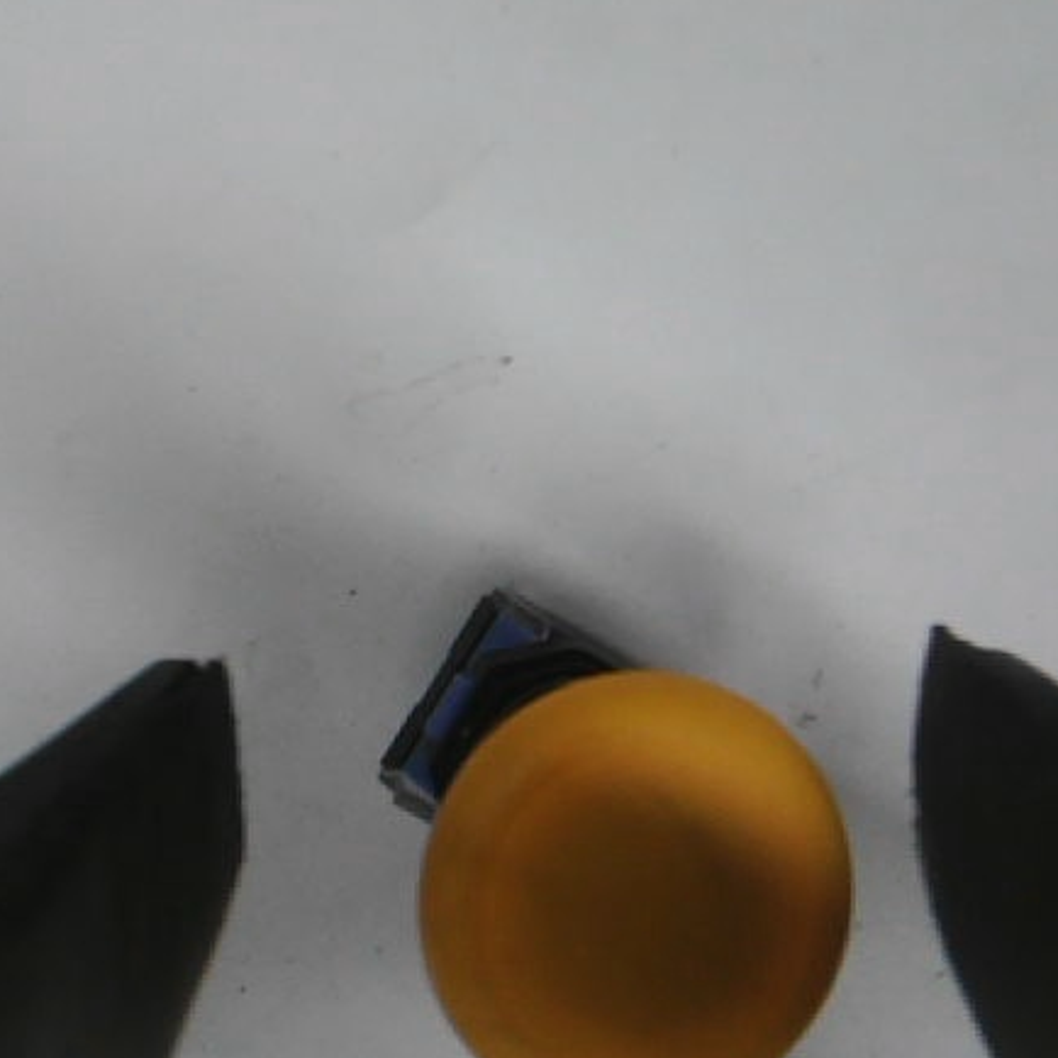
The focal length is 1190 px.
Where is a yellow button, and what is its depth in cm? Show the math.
Pixel: (635, 878)
Edges: (422, 883), (849, 883)
Size in pixels = 849 - 422 = 427 px
Real size ≈ 3.8 cm
Depth = focal length * real size / size in pixels = 1190 * 3.8 / 427 = 10.6 cm
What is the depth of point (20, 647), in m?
0.169
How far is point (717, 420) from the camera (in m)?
0.186
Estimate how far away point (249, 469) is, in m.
0.175
